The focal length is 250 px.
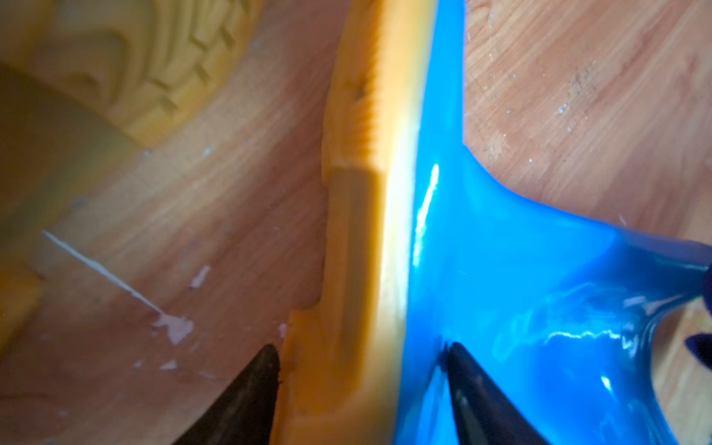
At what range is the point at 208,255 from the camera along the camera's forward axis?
0.109m

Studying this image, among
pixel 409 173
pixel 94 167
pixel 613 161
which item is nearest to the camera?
pixel 409 173

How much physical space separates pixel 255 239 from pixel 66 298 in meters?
0.069

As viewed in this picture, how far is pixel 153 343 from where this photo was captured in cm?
10.0

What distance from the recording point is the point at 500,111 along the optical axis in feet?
0.540

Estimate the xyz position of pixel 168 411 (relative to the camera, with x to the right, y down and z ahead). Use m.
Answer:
(-0.077, 0.074, 0.100)

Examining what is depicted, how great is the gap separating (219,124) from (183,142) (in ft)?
0.055

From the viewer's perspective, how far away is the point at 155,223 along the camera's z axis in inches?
4.09

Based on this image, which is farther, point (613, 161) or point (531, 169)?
point (613, 161)

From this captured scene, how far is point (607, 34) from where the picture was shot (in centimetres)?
20.7

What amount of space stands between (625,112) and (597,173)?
0.066 metres

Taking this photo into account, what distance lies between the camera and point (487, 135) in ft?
0.523

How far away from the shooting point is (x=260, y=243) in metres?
0.115

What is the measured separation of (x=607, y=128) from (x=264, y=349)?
0.906ft

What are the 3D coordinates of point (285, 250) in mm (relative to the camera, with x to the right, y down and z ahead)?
(-35, 16, 118)

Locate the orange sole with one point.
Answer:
[358,231]

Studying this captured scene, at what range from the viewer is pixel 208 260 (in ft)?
0.356

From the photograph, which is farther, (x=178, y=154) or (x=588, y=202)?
(x=588, y=202)
